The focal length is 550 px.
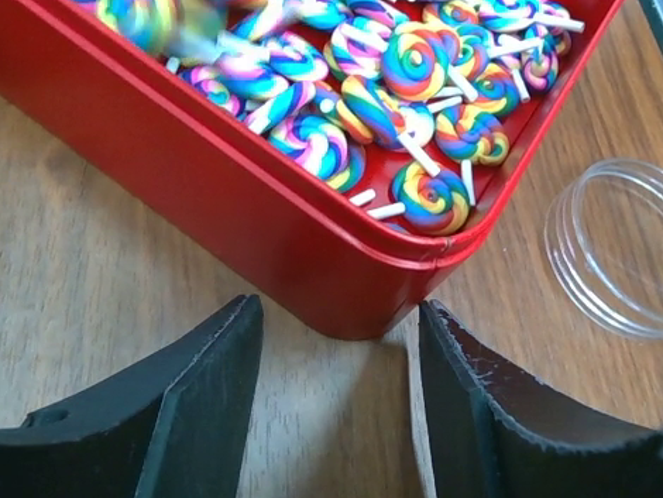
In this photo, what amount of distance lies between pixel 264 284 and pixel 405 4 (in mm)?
131

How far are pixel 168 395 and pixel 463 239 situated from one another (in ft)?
0.202

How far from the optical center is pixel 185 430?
8.7cm

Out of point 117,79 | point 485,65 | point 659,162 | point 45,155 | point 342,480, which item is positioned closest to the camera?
point 117,79

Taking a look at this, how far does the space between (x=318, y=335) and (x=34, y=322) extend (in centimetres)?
7.3

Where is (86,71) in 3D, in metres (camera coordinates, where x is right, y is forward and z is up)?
(-0.053, 0.121, 0.039)

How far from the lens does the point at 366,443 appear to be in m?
0.148

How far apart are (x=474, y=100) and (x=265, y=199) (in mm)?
103

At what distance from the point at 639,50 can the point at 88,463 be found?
289 mm

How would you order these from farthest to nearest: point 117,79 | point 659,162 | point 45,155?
point 659,162 > point 45,155 > point 117,79

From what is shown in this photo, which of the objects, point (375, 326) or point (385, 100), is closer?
point (375, 326)

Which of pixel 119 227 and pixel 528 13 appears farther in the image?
pixel 528 13

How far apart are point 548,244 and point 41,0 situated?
0.535 ft

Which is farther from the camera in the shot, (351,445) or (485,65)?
(485,65)

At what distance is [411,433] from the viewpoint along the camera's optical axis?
5.98 inches

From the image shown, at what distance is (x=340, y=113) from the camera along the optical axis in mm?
174

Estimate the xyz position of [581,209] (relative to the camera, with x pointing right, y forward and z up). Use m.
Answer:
(0.094, 0.199, 0.015)

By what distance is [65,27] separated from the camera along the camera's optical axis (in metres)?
0.116

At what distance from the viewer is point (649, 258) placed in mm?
197

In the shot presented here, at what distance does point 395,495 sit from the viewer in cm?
14.4

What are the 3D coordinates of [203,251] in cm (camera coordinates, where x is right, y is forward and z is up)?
(-3.6, 16.1, -0.1)

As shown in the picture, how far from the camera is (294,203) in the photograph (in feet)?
0.368

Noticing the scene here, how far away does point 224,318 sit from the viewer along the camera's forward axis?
128mm
